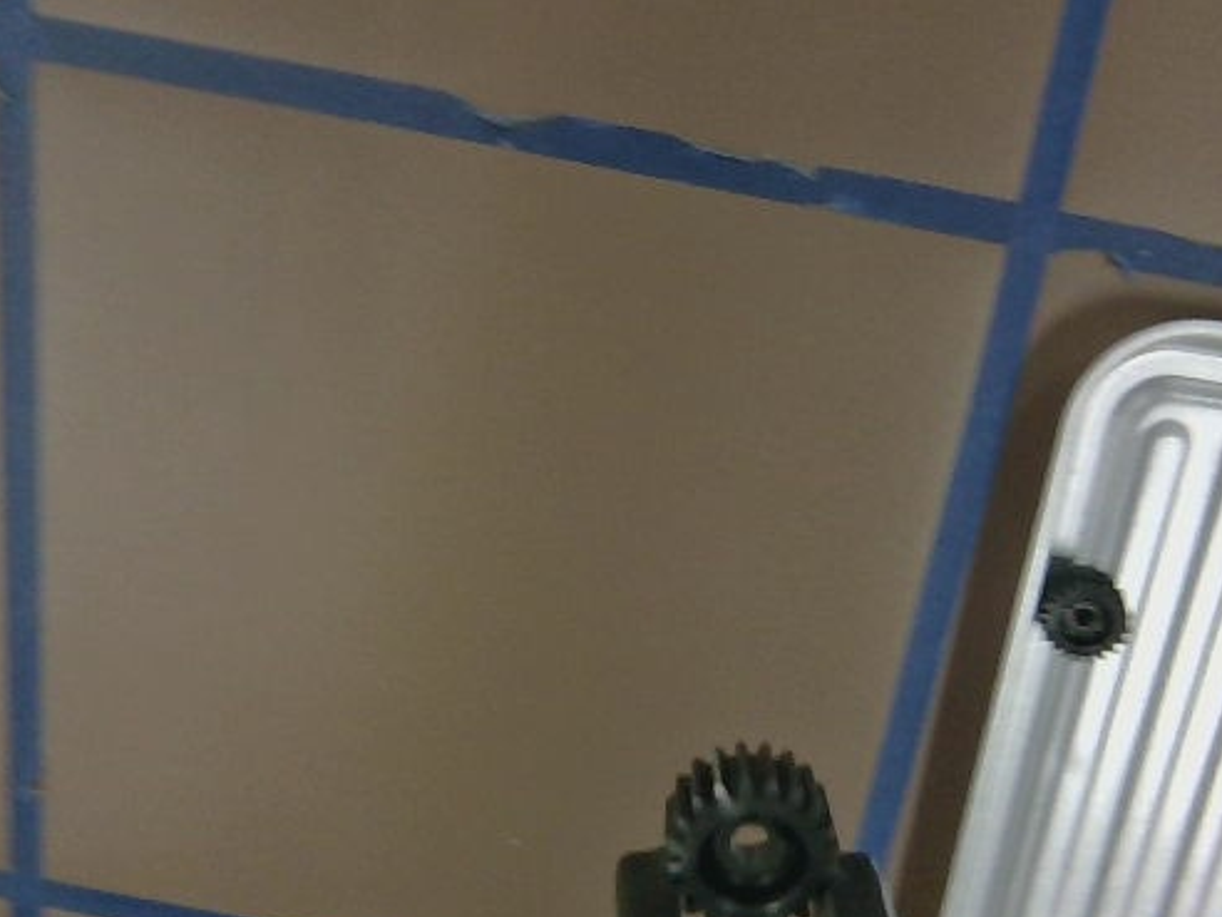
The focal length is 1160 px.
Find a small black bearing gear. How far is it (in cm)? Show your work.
Position in the image: (751, 841)
Endpoints: (666, 838), (835, 838)
Span in the image = 835 - 666 = 169 px
True span ≈ 2.2 cm
Distance = focal length × true span / span in the image = 1160 × 2.2 / 169 = 15.1 cm
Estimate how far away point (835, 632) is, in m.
0.30
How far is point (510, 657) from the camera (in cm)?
31.1
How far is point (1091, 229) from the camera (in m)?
0.27
